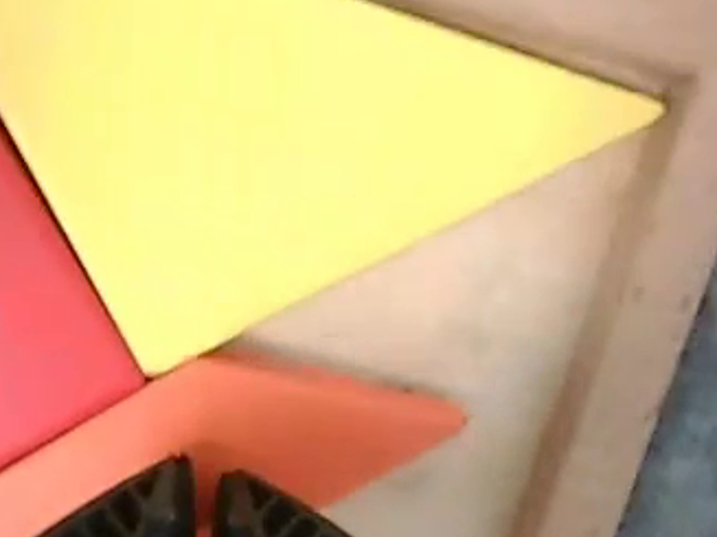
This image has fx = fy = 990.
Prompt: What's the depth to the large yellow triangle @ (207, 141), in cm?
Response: Looks like 11.6 cm.

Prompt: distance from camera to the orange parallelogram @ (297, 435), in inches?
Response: It's 4.9 in away.

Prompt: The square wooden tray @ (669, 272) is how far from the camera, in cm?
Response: The depth is 12.6 cm.

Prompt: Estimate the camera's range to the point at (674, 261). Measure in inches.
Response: About 5.0 in from the camera.

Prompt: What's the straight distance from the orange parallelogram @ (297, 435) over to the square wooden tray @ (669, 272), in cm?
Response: I'd say 4.9 cm.

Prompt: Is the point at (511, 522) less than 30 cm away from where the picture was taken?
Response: Yes.

